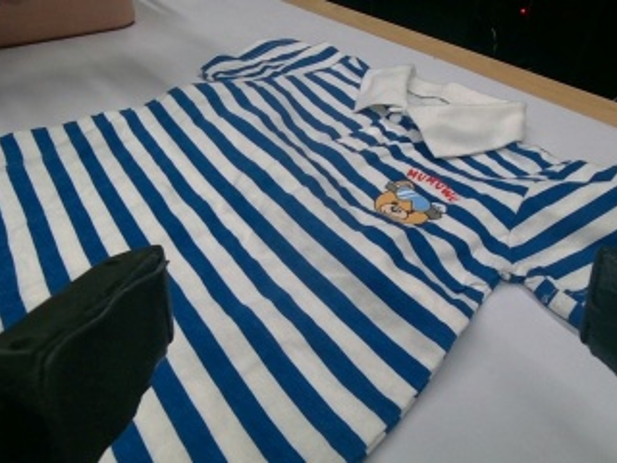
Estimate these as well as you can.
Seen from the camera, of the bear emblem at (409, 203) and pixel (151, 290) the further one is the bear emblem at (409, 203).
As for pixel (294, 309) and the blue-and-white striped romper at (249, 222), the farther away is the blue-and-white striped romper at (249, 222).
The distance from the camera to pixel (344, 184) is 25 centimetres.
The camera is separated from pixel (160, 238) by 22 centimetres.
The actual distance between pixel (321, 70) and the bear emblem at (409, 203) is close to 19 centimetres.
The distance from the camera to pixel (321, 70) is 37 centimetres.
